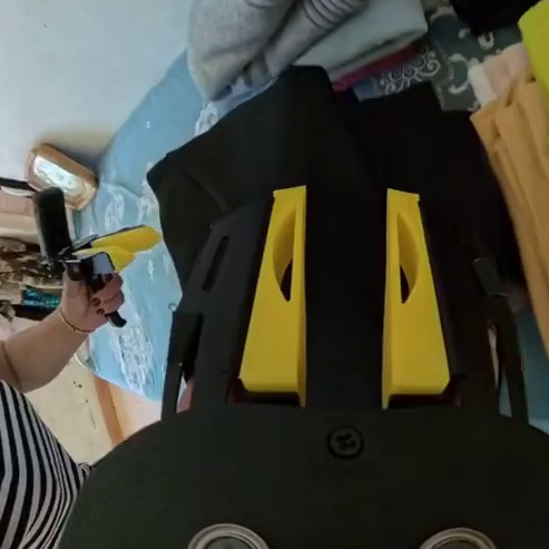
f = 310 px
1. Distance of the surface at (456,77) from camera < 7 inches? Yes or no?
No
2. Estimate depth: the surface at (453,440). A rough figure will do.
2 inches
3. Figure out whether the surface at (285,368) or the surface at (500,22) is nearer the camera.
The surface at (285,368)
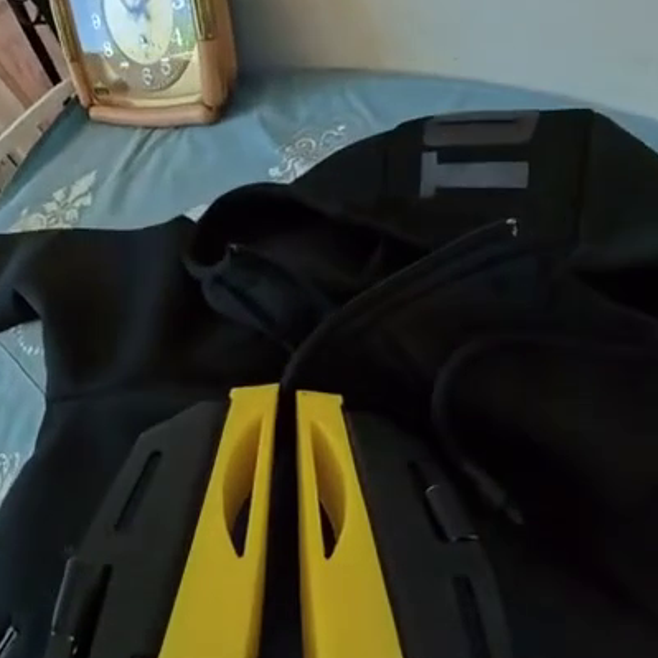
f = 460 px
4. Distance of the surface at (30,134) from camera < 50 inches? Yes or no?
Yes
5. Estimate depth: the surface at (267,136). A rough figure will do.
19 inches
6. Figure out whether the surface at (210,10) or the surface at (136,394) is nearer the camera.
The surface at (136,394)
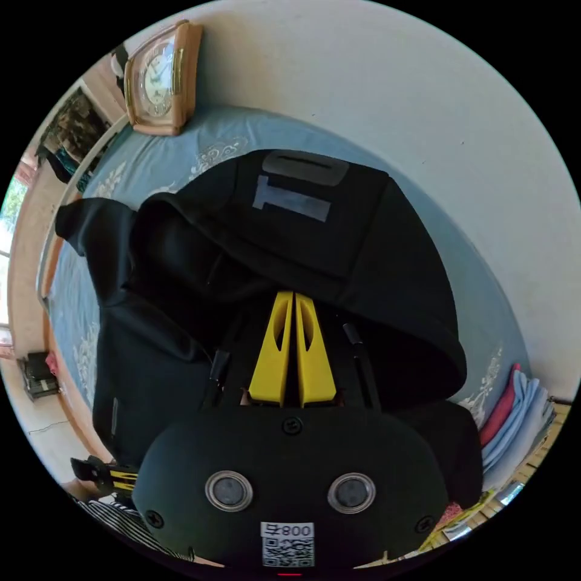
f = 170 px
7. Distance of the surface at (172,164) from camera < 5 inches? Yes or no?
No
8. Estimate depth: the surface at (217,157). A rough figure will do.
9 inches
